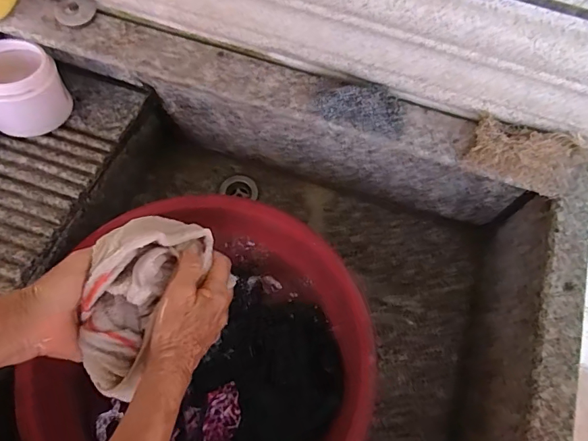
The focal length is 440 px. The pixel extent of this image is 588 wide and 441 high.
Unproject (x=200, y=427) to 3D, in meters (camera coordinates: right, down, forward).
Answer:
(-0.107, 0.236, 0.491)

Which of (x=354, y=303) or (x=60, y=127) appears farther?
(x=60, y=127)

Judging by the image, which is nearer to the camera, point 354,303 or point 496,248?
point 354,303

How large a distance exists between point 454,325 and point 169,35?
53.3 cm

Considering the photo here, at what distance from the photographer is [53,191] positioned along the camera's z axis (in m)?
0.531

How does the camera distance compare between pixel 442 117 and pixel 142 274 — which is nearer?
pixel 142 274

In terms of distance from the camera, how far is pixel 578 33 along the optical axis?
38.3 cm

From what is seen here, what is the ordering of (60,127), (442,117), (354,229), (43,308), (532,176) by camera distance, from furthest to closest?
1. (354,229)
2. (60,127)
3. (442,117)
4. (532,176)
5. (43,308)

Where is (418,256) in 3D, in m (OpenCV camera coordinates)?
(0.185, 0.055, 0.664)

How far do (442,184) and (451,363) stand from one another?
245mm

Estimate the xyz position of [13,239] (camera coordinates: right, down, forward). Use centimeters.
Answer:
(-31.6, 2.1, 49.0)

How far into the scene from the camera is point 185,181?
687 mm

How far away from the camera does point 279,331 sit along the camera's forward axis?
1.778 feet

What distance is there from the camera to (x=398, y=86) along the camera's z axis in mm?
492

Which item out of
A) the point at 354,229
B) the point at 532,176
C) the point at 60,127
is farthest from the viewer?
the point at 354,229

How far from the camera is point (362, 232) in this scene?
67.1 cm

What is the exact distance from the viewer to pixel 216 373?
522 mm

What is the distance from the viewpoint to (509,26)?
15.46 inches

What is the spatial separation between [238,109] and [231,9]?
0.153m

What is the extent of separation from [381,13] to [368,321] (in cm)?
32.4

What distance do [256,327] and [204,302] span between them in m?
0.182

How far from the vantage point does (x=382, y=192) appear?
672 mm

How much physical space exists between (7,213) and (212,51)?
1.001 ft
